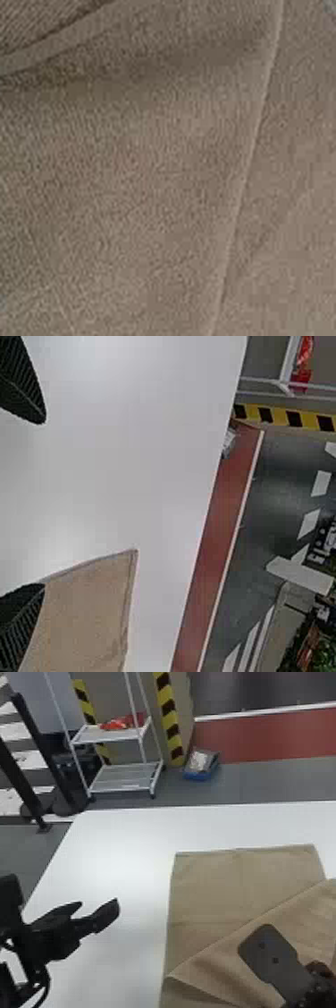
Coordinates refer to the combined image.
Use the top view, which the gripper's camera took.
[INFO] distance from point column 310, row 185 to the towel located at column 130, row 198 (centimetres): 11.6
[INFO] lens-to-point column 108, row 214 distance (centimetres): 22.7
[INFO] point column 123, row 77 camera depth (centimetres): 21.7
[INFO] camera range to the towel located at column 130, row 198 (centimetres): 23.0
[INFO] extra camera distance point column 310, row 185 compared to point column 45, row 82 (centimetres): 8.1
[INFO] true distance point column 108, row 214 to point column 123, row 77 (centimetres): 6.4
[INFO] point column 71, row 132 camera distance (centimetres): 21.0
[INFO] depth of point column 166, row 60 (centimetres): 22.4
